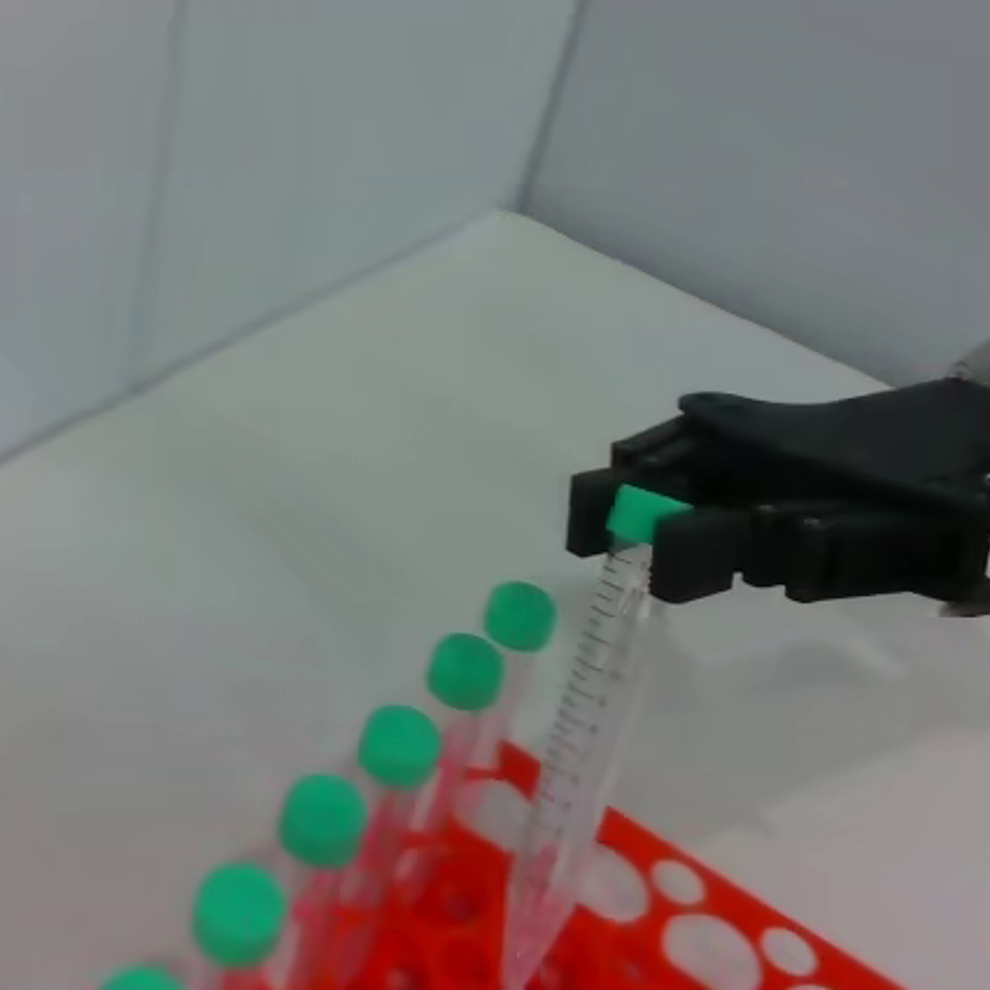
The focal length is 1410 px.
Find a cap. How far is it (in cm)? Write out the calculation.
Location: (401, 739)
Endpoints: (399, 704), (399, 788)
Size in pixels = 788 - 704 = 84 px
Real size ≈ 2.2 cm
Distance = focal length × real size / size in pixels = 1410 × 2.2 / 84 = 36.9 cm
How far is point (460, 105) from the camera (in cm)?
81.8
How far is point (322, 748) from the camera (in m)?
0.530
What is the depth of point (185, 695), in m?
0.538
